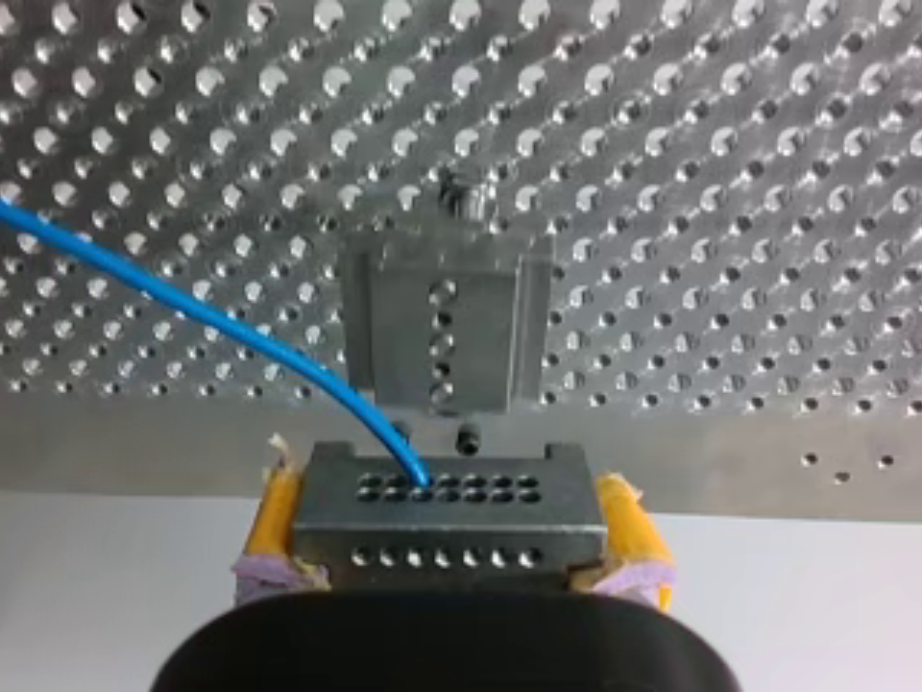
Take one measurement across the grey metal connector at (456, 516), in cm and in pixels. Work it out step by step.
True span ≈ 4.4 cm
Endpoints: (295, 514), (603, 518)
Span in the image = sqrt((603 - 295)^2 + (518 - 514)^2) = 308 px
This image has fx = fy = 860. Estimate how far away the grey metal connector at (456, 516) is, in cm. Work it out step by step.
Distance from the camera = focal length * true span / span in the image = 860 * 4.4 / 308 = 12.3 cm
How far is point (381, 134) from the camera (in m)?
0.278
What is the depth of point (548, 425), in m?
0.355
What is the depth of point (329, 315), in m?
0.328
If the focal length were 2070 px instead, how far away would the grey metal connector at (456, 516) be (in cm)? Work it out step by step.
Distance from the camera = focal length * true span / span in the image = 2070 * 4.4 / 308 = 29.6 cm
